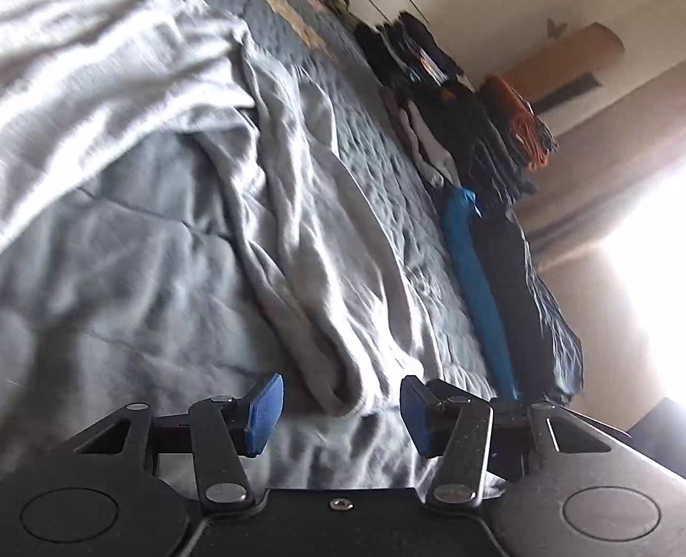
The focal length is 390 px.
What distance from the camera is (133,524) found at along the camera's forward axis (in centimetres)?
4.7

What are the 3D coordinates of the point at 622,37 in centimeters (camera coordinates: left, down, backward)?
(-168.0, -146.7, -153.4)

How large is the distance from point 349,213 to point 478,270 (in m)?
0.38

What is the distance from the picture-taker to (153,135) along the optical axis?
0.23 metres

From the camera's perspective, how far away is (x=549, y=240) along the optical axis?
149.9 cm

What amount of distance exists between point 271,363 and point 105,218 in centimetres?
12.4

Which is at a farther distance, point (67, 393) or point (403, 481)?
point (403, 481)

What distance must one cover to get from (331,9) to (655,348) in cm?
184.4

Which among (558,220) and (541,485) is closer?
(541,485)

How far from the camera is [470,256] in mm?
679

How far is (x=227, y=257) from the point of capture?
9.31 inches

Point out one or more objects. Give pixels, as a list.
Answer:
- bright window (684,283)

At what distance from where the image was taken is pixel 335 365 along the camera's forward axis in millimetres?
235

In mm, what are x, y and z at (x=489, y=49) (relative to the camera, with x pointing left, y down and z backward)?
(-868, -1366, -1897)

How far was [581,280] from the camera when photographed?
1401 millimetres

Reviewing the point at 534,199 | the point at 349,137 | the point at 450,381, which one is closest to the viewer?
the point at 450,381

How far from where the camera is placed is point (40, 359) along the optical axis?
0.383ft

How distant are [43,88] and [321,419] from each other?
26.1 cm
